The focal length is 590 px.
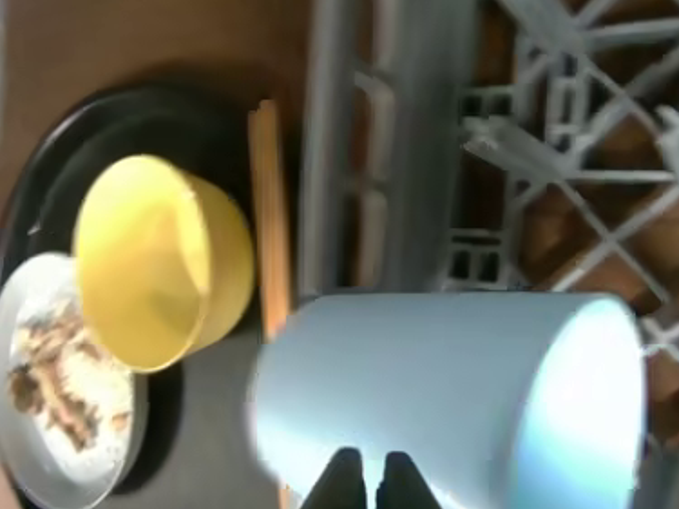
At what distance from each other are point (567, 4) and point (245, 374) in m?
0.253

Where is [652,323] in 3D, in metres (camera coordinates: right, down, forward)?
(0.120, 0.026, 0.218)

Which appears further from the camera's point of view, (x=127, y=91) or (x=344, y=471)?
(x=127, y=91)

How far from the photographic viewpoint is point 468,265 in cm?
25.6

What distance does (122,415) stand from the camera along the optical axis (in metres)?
0.405

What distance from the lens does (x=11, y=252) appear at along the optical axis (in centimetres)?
48.2

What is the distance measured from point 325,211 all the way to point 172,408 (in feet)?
0.793

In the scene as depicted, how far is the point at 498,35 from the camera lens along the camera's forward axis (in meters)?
0.259

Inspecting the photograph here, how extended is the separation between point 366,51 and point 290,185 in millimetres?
102

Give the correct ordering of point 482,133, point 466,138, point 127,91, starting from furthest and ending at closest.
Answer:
point 127,91
point 466,138
point 482,133

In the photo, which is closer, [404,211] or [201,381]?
[404,211]

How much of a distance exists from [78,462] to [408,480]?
430 millimetres

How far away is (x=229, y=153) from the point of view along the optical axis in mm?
358

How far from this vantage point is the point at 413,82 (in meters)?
0.229

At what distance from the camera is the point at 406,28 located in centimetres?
22.4

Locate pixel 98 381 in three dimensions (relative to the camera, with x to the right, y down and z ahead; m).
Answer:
(-0.166, 0.088, 0.411)

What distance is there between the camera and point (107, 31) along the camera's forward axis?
438 mm

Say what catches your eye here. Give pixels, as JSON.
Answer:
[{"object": "small blue cup", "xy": [482, 412]}]
